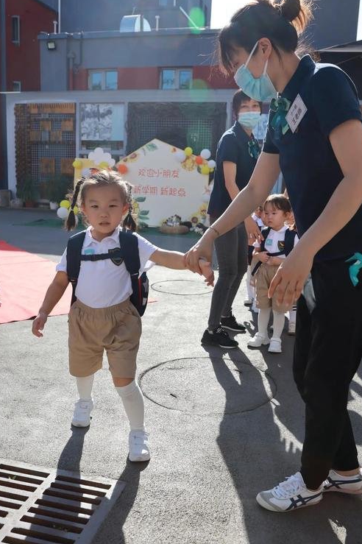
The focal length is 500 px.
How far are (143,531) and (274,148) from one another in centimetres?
174

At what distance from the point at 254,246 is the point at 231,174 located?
714 mm

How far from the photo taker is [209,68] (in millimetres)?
19141

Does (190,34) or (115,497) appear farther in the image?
(190,34)

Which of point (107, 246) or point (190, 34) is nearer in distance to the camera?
point (107, 246)

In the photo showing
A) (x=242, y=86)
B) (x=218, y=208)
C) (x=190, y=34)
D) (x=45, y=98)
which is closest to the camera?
(x=242, y=86)

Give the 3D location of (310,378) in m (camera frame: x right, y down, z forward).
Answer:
(0.51, 0.42, 1.98)

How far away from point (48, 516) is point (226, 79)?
1857cm

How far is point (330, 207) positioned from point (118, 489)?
160cm

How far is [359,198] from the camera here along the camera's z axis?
164 cm

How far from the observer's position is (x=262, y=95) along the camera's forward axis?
211 cm

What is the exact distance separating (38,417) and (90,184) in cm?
142

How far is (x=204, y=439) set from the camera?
2.80m

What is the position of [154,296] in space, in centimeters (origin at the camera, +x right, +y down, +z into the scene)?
(-32, 29, 605)

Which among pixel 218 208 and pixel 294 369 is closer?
pixel 294 369

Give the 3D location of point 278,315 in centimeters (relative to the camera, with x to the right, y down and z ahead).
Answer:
(85, 38, 435)

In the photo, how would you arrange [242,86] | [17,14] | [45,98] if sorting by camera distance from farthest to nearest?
[17,14], [45,98], [242,86]

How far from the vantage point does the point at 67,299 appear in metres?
5.86

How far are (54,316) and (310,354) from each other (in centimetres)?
363

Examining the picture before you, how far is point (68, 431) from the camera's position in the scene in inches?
113

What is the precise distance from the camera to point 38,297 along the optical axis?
5.86 m

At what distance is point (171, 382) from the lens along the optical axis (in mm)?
3574

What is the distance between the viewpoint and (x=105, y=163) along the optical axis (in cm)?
1219
